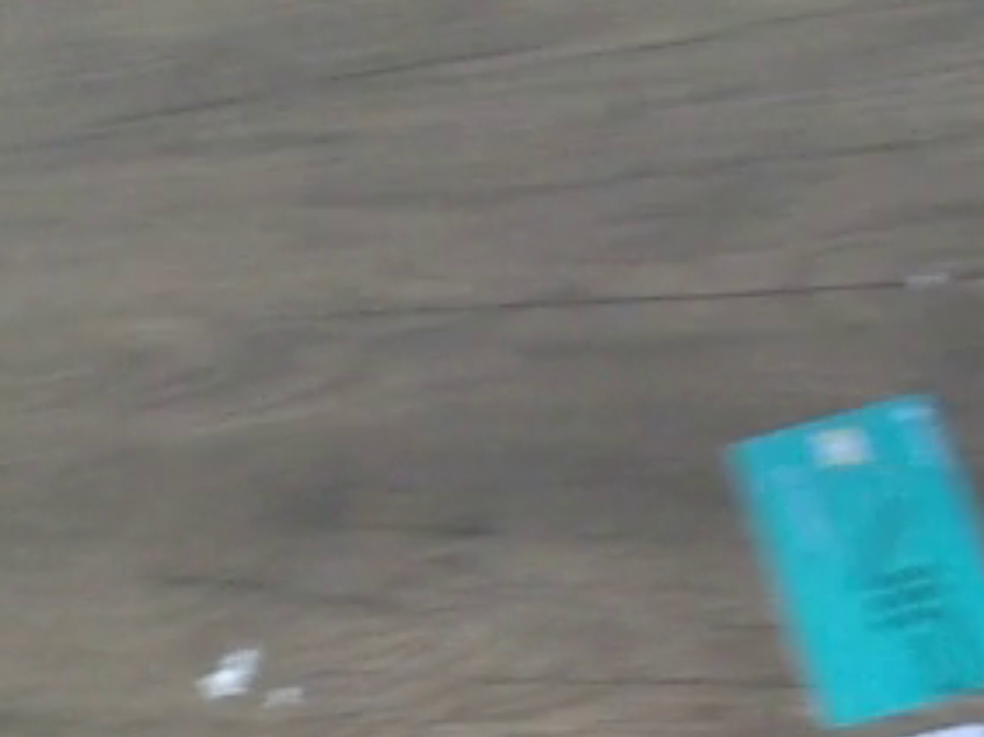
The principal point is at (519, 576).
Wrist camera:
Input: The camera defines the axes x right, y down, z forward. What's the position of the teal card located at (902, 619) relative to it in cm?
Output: (9.8, 1.1, 35.0)
